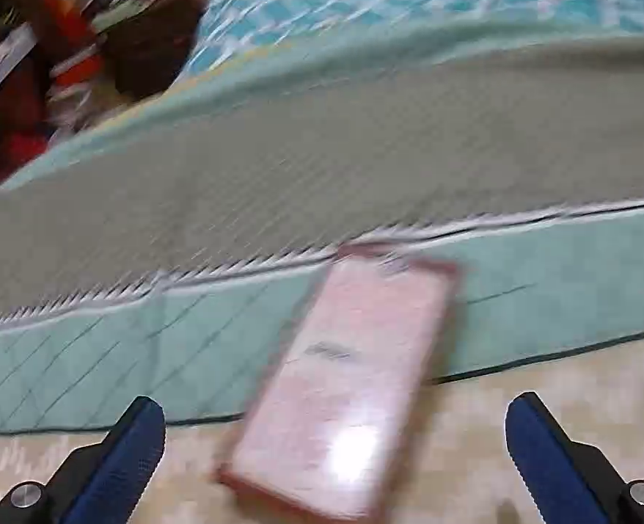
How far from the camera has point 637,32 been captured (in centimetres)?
35.5

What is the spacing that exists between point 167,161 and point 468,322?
28.6 centimetres

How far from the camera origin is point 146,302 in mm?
242

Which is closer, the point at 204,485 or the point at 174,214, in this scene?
the point at 204,485

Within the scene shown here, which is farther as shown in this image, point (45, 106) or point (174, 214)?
point (45, 106)

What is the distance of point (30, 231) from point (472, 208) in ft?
1.200

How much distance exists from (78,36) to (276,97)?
1612mm

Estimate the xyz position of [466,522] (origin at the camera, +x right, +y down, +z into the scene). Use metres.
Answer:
(0.051, 0.093, 0.135)

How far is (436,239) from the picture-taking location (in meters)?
0.231

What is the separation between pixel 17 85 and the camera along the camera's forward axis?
1.355m

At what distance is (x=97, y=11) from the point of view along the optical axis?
1.510m

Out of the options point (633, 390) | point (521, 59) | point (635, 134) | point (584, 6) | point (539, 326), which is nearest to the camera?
point (633, 390)

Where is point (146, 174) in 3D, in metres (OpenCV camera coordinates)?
(-0.150, -0.076, 0.360)

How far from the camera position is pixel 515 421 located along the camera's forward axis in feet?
0.337

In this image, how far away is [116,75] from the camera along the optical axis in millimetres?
1630

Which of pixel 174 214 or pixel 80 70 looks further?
pixel 80 70

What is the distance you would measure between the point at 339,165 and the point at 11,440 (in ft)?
0.884

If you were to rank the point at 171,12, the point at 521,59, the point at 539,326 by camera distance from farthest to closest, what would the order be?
the point at 171,12, the point at 521,59, the point at 539,326

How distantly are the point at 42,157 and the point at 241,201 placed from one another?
0.362 m

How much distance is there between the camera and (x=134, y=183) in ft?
1.161

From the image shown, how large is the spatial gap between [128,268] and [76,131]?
68.11 inches

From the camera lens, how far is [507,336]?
0.601 ft

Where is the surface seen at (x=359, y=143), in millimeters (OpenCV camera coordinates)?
(26, -85, 314)
